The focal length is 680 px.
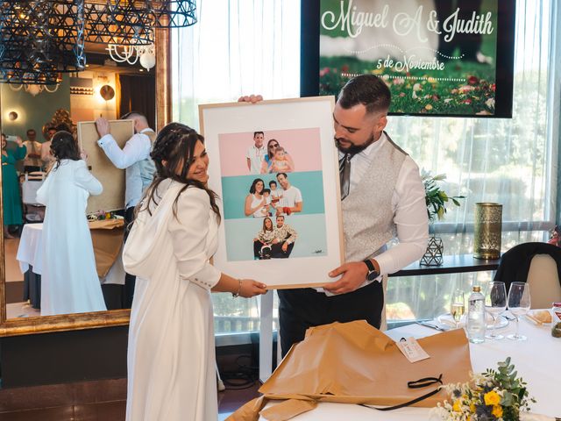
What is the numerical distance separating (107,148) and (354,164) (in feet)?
5.81

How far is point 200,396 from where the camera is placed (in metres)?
2.61

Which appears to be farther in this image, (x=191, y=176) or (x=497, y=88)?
(x=497, y=88)

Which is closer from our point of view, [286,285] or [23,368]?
[286,285]

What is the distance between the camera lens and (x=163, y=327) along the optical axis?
2529mm

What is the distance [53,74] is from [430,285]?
115 inches

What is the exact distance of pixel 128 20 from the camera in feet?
9.45

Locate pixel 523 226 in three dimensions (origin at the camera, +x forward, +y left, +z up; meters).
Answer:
(4.92, -1.77, -0.12)

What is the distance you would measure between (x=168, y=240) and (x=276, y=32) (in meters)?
2.24

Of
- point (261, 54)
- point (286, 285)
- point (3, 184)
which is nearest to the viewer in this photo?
point (286, 285)

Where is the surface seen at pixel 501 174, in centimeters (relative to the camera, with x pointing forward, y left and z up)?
(487, -160, 26)

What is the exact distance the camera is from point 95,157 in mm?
3746

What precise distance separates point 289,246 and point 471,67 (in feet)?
8.73

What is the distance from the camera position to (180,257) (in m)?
2.46

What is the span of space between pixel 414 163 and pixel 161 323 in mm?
1108

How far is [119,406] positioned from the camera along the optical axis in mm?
3846

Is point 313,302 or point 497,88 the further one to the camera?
point 497,88

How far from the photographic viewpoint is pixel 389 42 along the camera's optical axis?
4.39 metres

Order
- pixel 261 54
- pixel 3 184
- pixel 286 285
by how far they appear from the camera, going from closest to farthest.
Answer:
pixel 286 285 < pixel 3 184 < pixel 261 54

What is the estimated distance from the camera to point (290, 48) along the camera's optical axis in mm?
4336

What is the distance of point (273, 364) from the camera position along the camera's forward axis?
435 centimetres

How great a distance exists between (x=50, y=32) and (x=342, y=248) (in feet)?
4.61

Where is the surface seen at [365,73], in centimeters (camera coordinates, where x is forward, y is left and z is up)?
(429, -54, 87)
